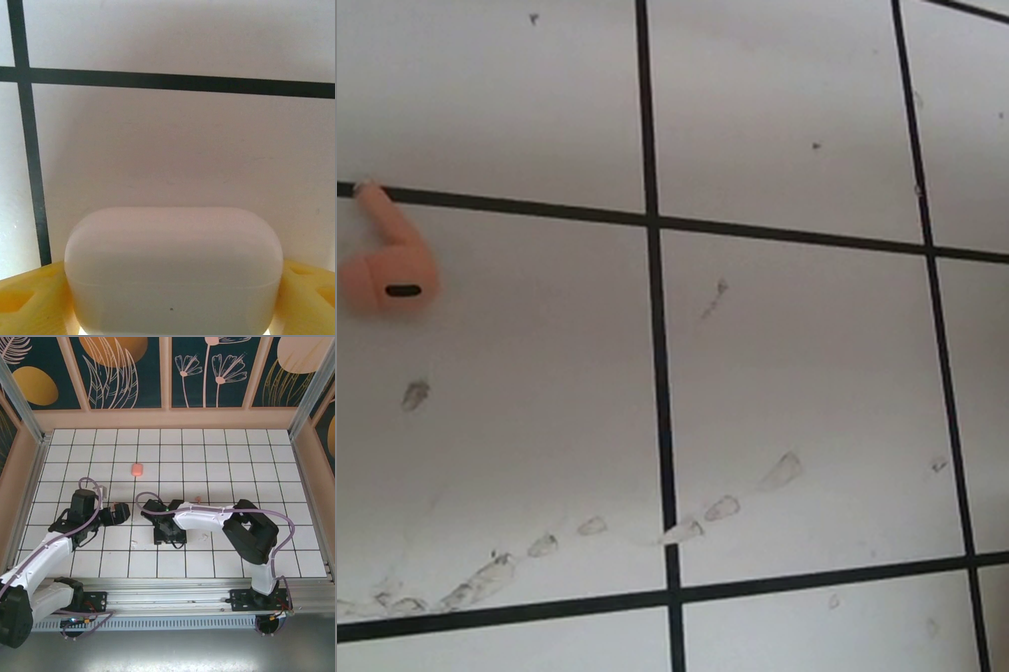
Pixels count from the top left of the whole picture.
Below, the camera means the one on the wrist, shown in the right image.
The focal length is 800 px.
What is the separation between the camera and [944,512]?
240 millimetres

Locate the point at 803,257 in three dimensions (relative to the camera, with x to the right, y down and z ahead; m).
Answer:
(0.040, -0.024, 0.240)

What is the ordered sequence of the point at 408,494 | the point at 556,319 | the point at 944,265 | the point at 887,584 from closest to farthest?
the point at 408,494 < the point at 556,319 < the point at 887,584 < the point at 944,265

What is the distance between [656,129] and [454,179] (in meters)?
0.061

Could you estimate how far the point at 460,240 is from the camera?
198 mm

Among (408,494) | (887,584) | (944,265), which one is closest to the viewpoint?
(408,494)

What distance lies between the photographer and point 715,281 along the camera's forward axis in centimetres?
22.5

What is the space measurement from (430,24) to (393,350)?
8.7cm

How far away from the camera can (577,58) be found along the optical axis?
0.732 feet

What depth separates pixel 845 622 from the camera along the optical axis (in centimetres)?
21.8

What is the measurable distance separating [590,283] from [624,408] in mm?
34

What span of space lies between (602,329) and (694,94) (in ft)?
0.262

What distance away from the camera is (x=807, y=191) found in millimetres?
247

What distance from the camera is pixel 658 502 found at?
20.4cm

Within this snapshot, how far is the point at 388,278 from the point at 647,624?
10.4cm

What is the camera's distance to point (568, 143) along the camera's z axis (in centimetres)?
21.6

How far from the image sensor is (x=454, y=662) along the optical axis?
0.176 metres

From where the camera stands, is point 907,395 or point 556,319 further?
point 907,395

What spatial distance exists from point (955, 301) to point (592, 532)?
14.5cm

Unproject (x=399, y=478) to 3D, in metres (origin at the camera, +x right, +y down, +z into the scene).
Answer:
(-0.062, 0.032, 0.180)

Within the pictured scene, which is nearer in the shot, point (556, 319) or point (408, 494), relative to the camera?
point (408, 494)

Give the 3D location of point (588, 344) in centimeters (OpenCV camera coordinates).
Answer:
(-2.2, 0.2, 20.6)
